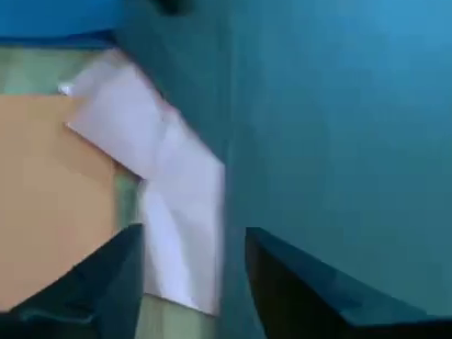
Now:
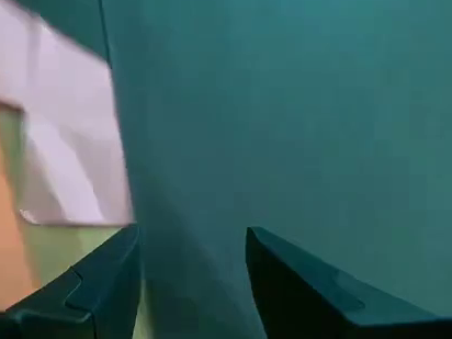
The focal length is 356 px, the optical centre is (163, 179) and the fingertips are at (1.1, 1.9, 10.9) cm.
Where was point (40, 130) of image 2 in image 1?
[152, 199]
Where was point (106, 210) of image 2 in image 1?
[195, 293]
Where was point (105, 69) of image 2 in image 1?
[218, 167]
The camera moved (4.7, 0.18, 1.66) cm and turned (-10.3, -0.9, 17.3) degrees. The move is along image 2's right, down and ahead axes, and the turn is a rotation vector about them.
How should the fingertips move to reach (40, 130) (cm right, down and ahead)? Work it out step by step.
Same point in image 1: (152, 199)
Lens distortion: small
Without the rotation = (152, 199) rotated by (10.3, 0.9, -17.3) degrees = (154, 137)
Shift in x = 154 − 40 = 114 px
Pixels from centre = 154 − 163 = -9 px
Depth = (focal length × move right − pixels from centre × move ahead) ÷ shift = (356 × 4.7 − (-9) × 1.66) ÷ 114 = (1673.2 − (-14.94)) ÷ 114 = 1688.14 ÷ 114 = 14.8 cm
Right of the camera = (x − centre x) × depth ÷ focal length = (40 − 163) × 14.8 ÷ 356 = -5.1 cm
Down from the camera = (y − centre y) × depth ÷ focal length = (130 − 179) × 14.8 ÷ 356 = -2.0 cm
From the fingertips = (right, down, depth) − fingertips = (-5.1, -2.0, 14.8) − (1.1, 1.9, 10.9) = (-6.2, -3.9, 3.9) cm
Would the fingertips close on that exact spot? no
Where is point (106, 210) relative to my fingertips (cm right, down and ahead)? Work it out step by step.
Same point in image 1: (195, 293)
Lens distortion: small
Without the rotation = (195, 293) rotated by (10.3, 0.9, -17.3) degrees = (221, 212)
Shift in x = 221 − 106 = 115 px
Pixels from centre = 221 − 163 = 58 px
Depth = (focal length × move right − pixels from centre × move ahead) ÷ shift = (356 × 4.7 − 58 × 1.66) ÷ 115 = (1673.2 − 96.28) ÷ 115 = 1576.92 ÷ 115 = 13.7 cm
Right of the camera = (x − centre x) × depth ÷ focal length = (106 − 163) × 13.7 ÷ 356 = -2.2 cm
Down from the camera = (y − centre y) × depth ÷ focal length = (210 − 179) × 13.7 ÷ 356 = 1.2 cm
From the fingertips = (right, down, depth) − fingertips = (-2.2, 1.2, 13.7) − (1.1, 1.9, 10.9) = (-3.3, -0.7, 2.8) cm
Would the fingertips close on that exact spot? no
